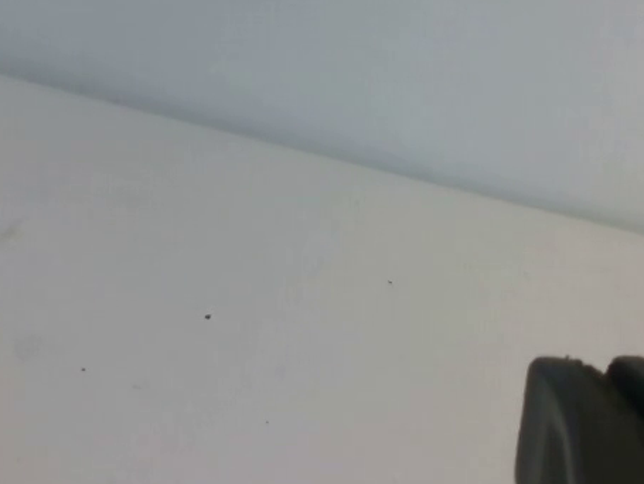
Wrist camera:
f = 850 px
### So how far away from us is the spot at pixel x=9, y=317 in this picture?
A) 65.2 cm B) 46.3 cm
B) 46.3 cm

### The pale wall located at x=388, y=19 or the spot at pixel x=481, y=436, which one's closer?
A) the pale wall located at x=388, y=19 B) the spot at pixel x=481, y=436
B) the spot at pixel x=481, y=436

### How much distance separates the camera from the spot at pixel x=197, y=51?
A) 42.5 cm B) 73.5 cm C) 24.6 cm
B) 73.5 cm

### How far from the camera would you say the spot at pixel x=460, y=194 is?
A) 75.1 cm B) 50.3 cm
A) 75.1 cm

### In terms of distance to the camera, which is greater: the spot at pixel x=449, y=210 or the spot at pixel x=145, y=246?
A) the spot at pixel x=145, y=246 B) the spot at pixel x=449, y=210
B) the spot at pixel x=449, y=210

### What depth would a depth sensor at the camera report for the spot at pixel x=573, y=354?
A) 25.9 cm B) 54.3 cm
B) 54.3 cm

